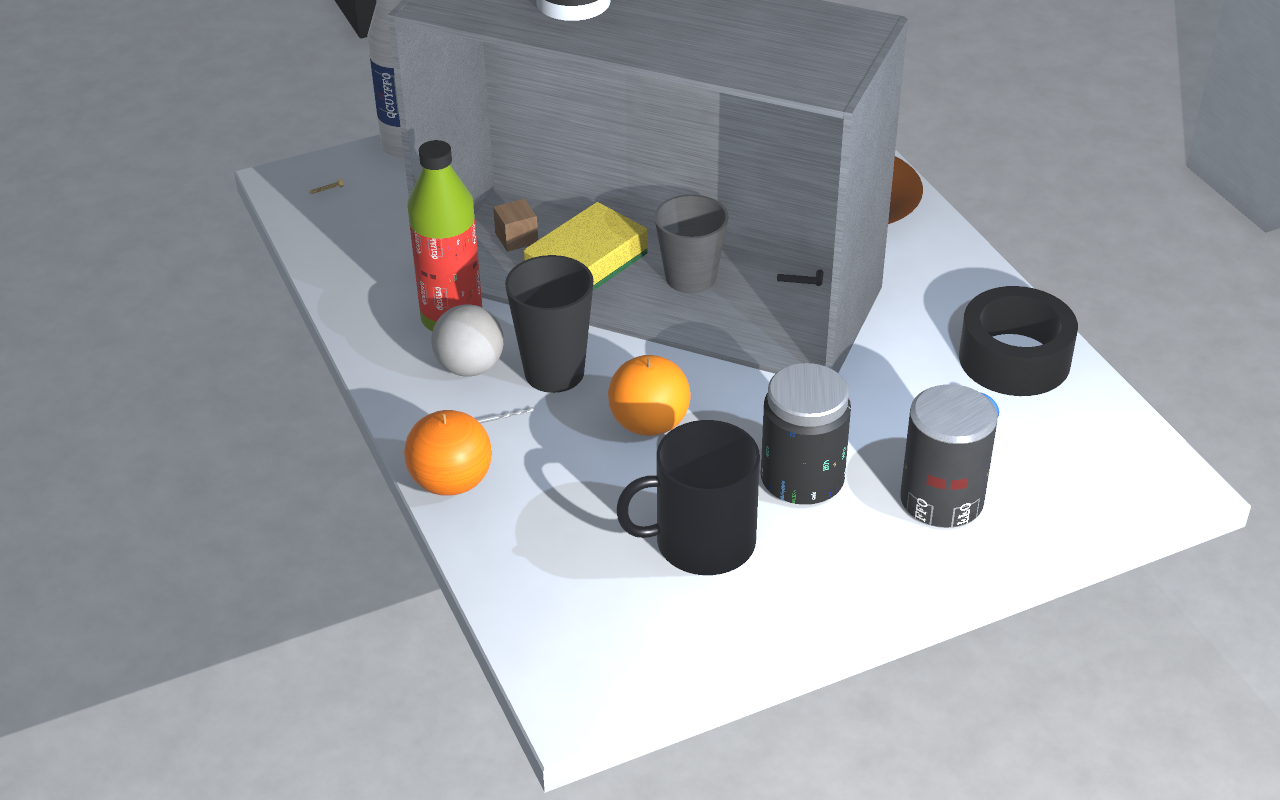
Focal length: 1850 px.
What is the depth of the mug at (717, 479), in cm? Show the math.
Actual size ≈ 12.8 cm
Endpoints: (663, 556), (749, 435)
Size in pixels = √((749 − 663)² + (556 − 435)²) = 148 px
Depth = focal length × actual size ÷ size in pixels = 1850 × 12.8 ÷ 148 = 160.0 cm
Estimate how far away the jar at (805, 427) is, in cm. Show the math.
Actual size ≈ 12.4 cm
Endpoints: (799, 503), (811, 363)
Size in pixels = √((811 − 799)² + (503 − 363)²) = 141 px
Depth = focal length × actual size ÷ size in pixels = 1850 × 12.4 ÷ 141 = 162.7 cm
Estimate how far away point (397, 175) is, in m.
2.03
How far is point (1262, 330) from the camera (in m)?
3.19
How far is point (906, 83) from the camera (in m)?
3.79
